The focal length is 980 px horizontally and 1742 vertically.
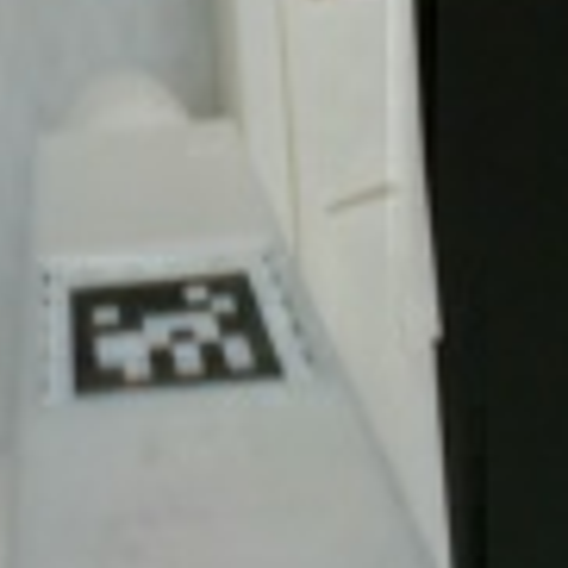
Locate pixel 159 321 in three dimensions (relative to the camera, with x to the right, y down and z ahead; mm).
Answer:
(-13, 2, 100)

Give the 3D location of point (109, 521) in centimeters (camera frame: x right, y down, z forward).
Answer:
(-1.4, 1.1, 7.8)

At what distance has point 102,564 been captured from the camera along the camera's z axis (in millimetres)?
75

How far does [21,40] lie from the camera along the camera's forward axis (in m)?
0.169

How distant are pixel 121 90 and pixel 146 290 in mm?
70

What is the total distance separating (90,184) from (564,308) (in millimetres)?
114

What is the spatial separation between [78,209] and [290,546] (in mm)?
51

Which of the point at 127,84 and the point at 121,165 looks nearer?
the point at 121,165

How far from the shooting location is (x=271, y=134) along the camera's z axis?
6.20 inches

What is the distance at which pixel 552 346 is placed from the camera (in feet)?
0.674

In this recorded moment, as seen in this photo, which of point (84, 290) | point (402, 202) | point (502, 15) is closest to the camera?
point (84, 290)

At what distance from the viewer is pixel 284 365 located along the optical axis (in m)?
0.095

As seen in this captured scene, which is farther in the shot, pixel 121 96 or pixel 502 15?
pixel 502 15

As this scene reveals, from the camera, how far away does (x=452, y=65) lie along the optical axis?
19.2 centimetres

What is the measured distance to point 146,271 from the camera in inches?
4.22

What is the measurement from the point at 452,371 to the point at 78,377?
0.120m

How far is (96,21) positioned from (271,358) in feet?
0.289

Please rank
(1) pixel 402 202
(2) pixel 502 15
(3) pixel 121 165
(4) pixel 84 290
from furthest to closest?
(2) pixel 502 15 > (1) pixel 402 202 > (3) pixel 121 165 > (4) pixel 84 290

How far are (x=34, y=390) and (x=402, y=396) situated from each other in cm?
8.9

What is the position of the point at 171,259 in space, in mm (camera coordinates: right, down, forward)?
(-12, -2, 110)

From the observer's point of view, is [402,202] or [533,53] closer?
[402,202]

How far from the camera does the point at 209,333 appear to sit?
0.323ft

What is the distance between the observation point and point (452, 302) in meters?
0.199
